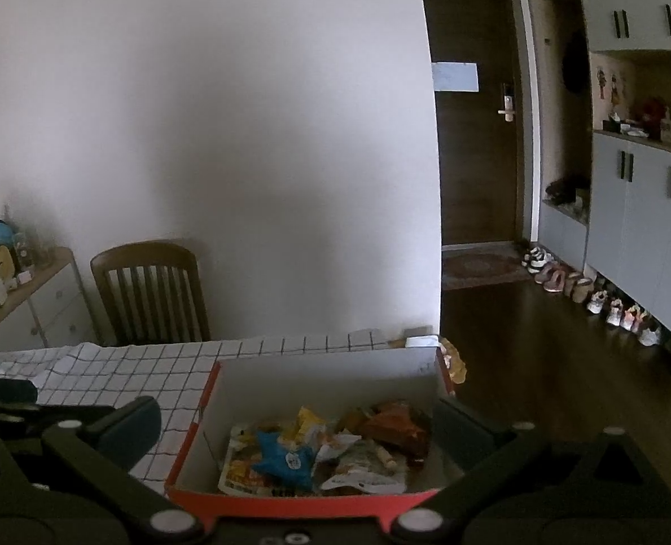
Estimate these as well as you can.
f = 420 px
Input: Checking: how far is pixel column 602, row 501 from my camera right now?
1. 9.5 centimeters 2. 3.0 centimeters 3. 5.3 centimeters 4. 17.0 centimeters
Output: 3.
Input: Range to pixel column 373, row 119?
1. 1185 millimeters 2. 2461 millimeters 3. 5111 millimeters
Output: 1.
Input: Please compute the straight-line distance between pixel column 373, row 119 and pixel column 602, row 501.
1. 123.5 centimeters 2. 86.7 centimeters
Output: 1.
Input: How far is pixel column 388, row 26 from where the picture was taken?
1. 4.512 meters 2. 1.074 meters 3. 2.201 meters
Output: 2.
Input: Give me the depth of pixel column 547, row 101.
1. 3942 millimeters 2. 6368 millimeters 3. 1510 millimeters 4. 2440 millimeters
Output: 4.
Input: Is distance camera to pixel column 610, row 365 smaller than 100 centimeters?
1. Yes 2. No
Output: 2.
